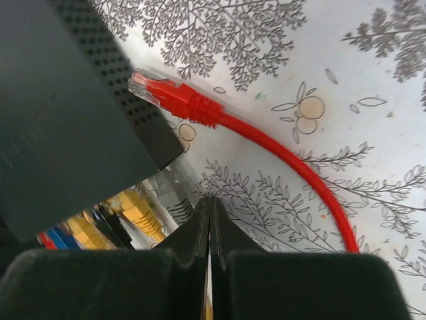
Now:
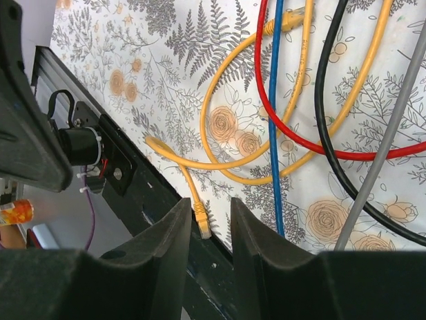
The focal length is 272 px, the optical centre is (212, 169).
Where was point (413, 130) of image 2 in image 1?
[304, 244]
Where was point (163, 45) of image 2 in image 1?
out of view
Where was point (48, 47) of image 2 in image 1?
out of view
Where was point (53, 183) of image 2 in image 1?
moved
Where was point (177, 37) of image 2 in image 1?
out of view
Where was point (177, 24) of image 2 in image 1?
out of view
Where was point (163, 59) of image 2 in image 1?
out of view
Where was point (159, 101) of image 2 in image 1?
out of view
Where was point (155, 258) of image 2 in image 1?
on the gripper
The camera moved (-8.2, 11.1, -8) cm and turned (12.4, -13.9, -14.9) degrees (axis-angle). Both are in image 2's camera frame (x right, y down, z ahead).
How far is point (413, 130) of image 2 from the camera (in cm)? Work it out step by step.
In image 1: (304, 244)
Lens distortion: small
With the camera's turn undone = (304, 244) rotated by (-12.4, 13.9, 14.9) degrees = (363, 363)
Parallax in y = 363 - 130 = 233 px
Pixels from centre = 363 - 169 = 194 px
Depth = (focal length * move down - pixels from centre * move ahead) / parallax = (272 * 11.1 - 194 * (-8)) / 233 = (3019.2 - (-1552)) / 233 = 4571.2 / 233 = 19.6 cm
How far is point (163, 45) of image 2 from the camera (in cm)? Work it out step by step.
In image 1: out of view, so can't triangulate
Depth by eye ≈ 34.5 cm
